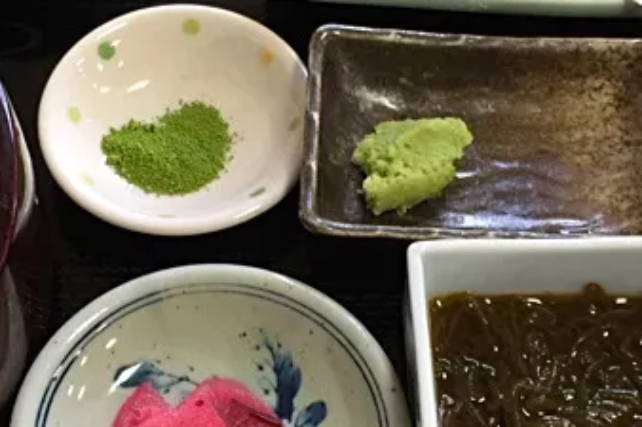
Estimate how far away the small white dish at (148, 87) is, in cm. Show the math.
Edges: (37, 120), (305, 120)
Real size ≈ 8.8 cm
Apparent size = 305 - 37 = 268 px
Focal length ≈ 1470 px
Distance from the camera = focal length × real size / apparent size = 1470 × 8.8 / 268 = 48.3 cm
